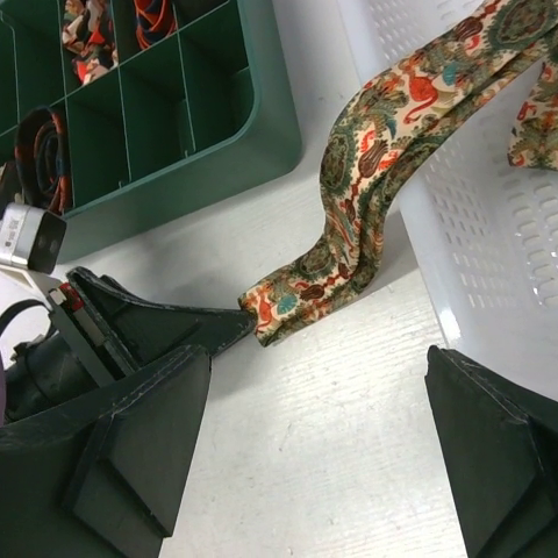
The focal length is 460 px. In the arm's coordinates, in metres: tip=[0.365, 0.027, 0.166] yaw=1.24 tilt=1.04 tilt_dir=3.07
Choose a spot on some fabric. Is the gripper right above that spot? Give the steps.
Fabric: pixel (86, 20)
Going straight down, the gripper lands at: (414, 334)
Error right in the image ≈ -0.259 m
Error up in the image ≈ 0.263 m
Image right, in the arm's axes = (cos(yaw), sin(yaw)) = (cos(1.24), sin(1.24)) = (0.325, 0.946)
Image up, in the arm's axes = (-sin(yaw), cos(yaw)) = (-0.946, 0.325)
Move = error right · image right + error up · image up = -0.259 · (0.325, 0.946) + 0.263 · (-0.946, 0.325) = (-0.333, -0.160) m
Goal = tip + move = (0.365, 0.027) + (-0.333, -0.160) = (0.032, -0.133) m
Distance to move = √((-0.333)² + (-0.160)²) = 0.369 m
Lined up (within 0.02 m)? 0.369 ≥ 0.02, so no
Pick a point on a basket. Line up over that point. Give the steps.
Basket: pixel (557, 273)
Going straight down, the gripper lands at: (414, 334)
Error right in the image ≈ 0.088 m
Error up in the image ≈ 0.037 m
Image right, in the arm's axes = (cos(yaw), sin(yaw)) = (cos(1.24), sin(1.24)) = (0.325, 0.946)
Image up, in the arm's axes = (-sin(yaw), cos(yaw)) = (-0.946, 0.325)
Move = error right · image right + error up · image up = 0.088 · (0.325, 0.946) + 0.037 · (-0.946, 0.325) = (-0.006, 0.095) m
Goal = tip + move = (0.365, 0.027) + (-0.006, 0.095) = (0.359, 0.122) m
Distance to move = √((-0.006)² + 0.095²) = 0.095 m
Lined up already (within 0.02 m)? 0.095 ≥ 0.02, so no
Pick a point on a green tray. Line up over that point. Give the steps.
Green tray: pixel (221, 69)
Going straight down, the gripper lands at: (414, 334)
Error right in the image ≈ -0.153 m
Error up in the image ≈ 0.219 m
Image right, in the arm's axes = (cos(yaw), sin(yaw)) = (cos(1.24), sin(1.24)) = (0.325, 0.946)
Image up, in the arm's axes = (-sin(yaw), cos(yaw)) = (-0.946, 0.325)
Move = error right · image right + error up · image up = -0.153 · (0.325, 0.946) + 0.219 · (-0.946, 0.325) = (-0.257, -0.074) m
Goal = tip + move = (0.365, 0.027) + (-0.257, -0.074) = (0.108, -0.047) m
Distance to move = √((-0.257)² + (-0.074)²) = 0.267 m
Lined up already (within 0.02 m)? 0.267 ≥ 0.02, so no
